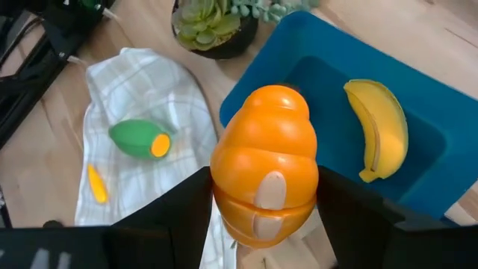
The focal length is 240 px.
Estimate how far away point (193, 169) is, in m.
0.283
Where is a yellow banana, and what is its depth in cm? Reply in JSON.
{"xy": [380, 134], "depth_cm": 20.6}
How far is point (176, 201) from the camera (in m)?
0.072
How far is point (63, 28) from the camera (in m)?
0.411
